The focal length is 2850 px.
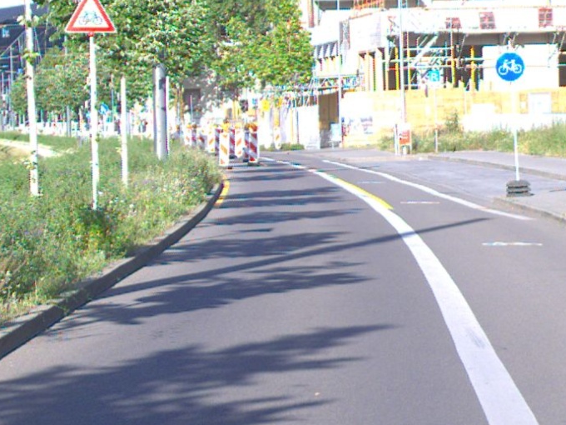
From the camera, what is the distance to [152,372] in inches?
699

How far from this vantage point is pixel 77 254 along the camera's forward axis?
2507 cm

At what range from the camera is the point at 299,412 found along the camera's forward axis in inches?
596

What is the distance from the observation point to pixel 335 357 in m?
19.0

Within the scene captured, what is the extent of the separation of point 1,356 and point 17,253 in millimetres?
6031

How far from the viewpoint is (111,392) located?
54.0 feet

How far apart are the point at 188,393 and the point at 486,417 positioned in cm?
215

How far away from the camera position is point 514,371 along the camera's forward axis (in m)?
17.8

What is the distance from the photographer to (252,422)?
14.8 m

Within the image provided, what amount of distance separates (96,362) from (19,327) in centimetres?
188

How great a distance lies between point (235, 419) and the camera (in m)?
14.9

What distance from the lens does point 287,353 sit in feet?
63.1

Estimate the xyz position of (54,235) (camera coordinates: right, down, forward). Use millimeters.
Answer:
(-2050, 203, 25654)

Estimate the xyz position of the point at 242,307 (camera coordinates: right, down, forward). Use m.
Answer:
(-0.33, 0.79, 23.73)

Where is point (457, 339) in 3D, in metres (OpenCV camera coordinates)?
(1.25, 0.90, 20.40)
